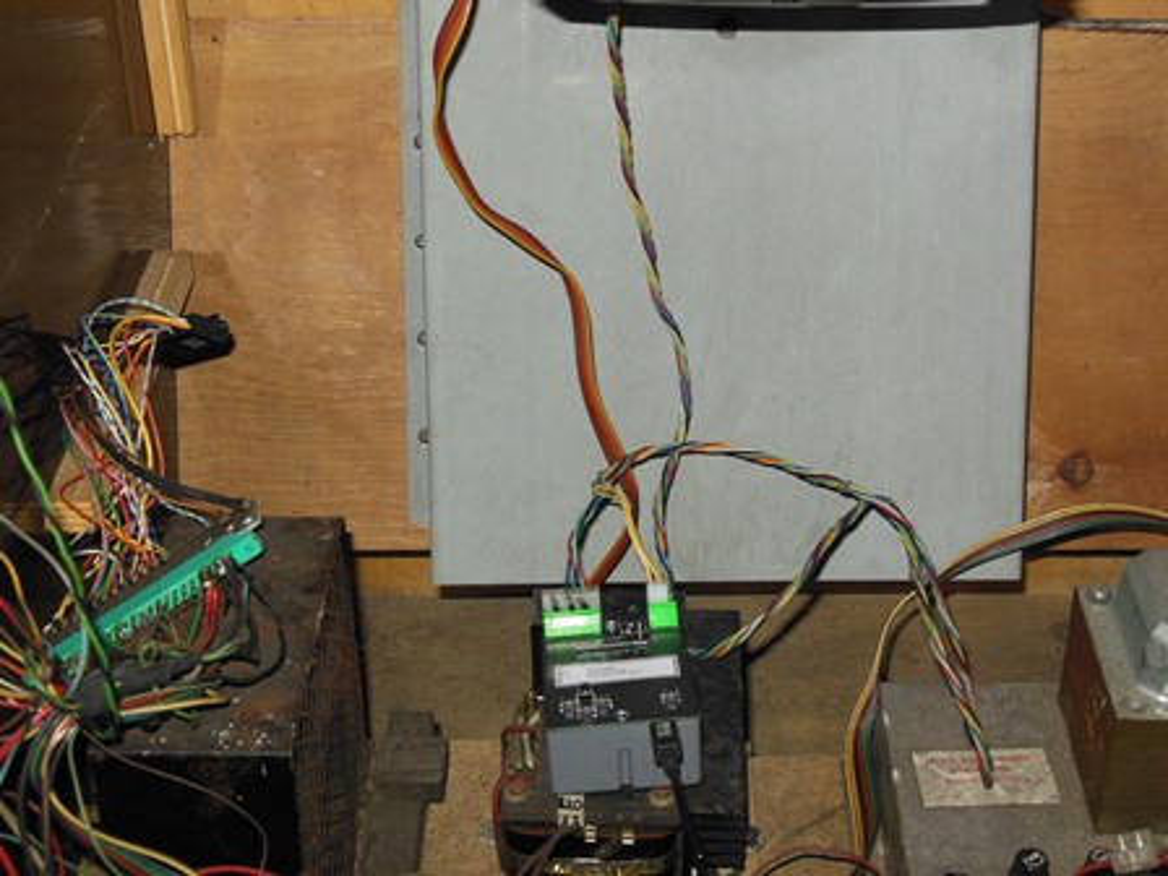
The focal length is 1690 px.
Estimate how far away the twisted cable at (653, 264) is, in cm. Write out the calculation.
Edge pixels: (616, 14), (671, 580)
Real size ~ 22.2 cm
Size in the image = sqrt((671 - 616)**2 + (580 - 14)**2) = 569 px
Distance from the camera = focal length * real size / size in the image = 1690 * 22.2 / 569 = 65.9 cm
